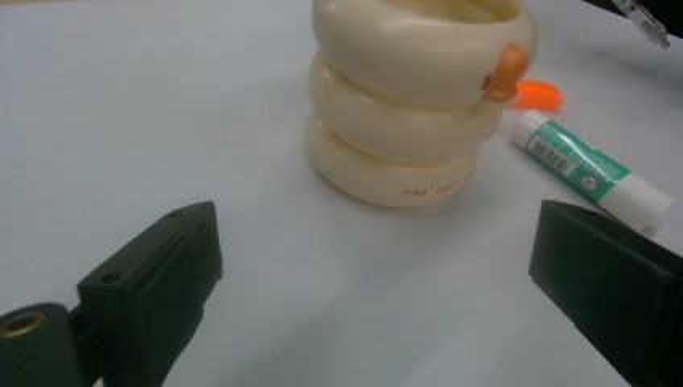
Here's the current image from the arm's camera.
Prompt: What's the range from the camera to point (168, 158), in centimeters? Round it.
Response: About 20 cm from the camera.

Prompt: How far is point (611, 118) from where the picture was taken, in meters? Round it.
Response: Roughly 0.30 m.

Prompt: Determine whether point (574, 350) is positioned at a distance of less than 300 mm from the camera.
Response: yes

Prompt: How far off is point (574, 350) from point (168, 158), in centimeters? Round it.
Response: They're about 23 cm apart.

